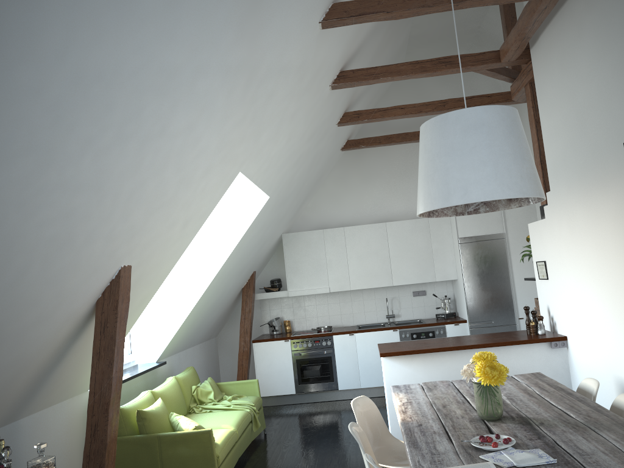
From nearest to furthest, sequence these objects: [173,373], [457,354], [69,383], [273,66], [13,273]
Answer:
[13,273] → [273,66] → [69,383] → [457,354] → [173,373]

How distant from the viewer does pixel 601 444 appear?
2.42 meters

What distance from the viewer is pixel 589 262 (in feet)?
13.8

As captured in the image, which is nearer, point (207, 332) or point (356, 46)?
point (356, 46)

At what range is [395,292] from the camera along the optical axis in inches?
317

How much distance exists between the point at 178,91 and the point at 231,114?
81 centimetres

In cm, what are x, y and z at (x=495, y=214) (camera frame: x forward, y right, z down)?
(727, 246, -26)

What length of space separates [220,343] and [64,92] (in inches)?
260

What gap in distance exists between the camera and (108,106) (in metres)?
2.30

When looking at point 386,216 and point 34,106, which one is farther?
point 386,216

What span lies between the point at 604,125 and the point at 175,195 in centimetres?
295

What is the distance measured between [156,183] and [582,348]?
367cm

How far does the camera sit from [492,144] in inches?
109

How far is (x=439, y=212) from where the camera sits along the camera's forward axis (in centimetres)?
334

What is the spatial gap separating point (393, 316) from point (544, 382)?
4223 mm

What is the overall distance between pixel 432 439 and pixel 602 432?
2.62ft

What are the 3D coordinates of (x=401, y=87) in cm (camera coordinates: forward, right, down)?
(828, 138, -225)

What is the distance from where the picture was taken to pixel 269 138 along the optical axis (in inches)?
178

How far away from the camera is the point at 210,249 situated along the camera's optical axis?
230 inches

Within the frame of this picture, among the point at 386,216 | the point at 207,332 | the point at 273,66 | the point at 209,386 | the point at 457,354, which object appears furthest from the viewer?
the point at 386,216

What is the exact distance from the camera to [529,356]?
491 cm

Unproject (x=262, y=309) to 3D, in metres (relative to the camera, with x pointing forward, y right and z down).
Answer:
(8.21, -0.75, 1.15)

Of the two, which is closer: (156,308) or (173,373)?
(156,308)
